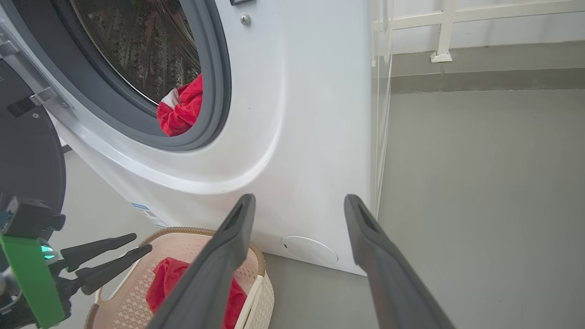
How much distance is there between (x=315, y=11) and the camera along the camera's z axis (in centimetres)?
13.6

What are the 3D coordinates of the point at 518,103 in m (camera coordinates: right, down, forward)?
(0.690, -0.177, 0.650)

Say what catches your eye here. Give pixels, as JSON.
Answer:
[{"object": "washing machine door", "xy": [27, 155]}]

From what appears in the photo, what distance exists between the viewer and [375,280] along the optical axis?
2.65 inches

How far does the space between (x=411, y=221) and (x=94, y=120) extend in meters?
0.60

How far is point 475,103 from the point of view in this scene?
69.9cm

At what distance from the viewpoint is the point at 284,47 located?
163mm

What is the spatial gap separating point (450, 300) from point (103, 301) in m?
0.56

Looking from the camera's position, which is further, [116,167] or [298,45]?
[116,167]

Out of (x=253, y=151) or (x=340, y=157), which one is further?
(x=253, y=151)

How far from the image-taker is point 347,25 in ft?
0.45

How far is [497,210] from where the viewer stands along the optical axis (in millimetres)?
427

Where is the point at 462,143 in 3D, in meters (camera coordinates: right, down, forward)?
(0.452, -0.049, 0.581)

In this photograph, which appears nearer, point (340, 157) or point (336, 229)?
point (340, 157)

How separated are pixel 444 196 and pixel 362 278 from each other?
0.26 m

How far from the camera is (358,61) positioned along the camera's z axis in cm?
14.8

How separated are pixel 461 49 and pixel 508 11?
0.594ft

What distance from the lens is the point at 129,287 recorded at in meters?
0.39
